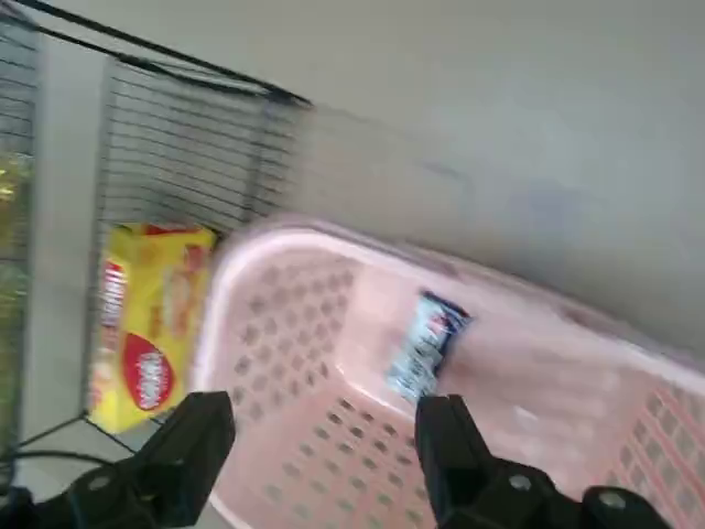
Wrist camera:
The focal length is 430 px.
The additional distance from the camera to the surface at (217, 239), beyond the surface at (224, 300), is twenty-one centimetres.
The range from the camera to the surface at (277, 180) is forty-one centimetres.
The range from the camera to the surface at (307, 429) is thirty-four centimetres.
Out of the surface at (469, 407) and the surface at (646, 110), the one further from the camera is the surface at (469, 407).
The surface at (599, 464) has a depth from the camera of thirty-three centimetres.
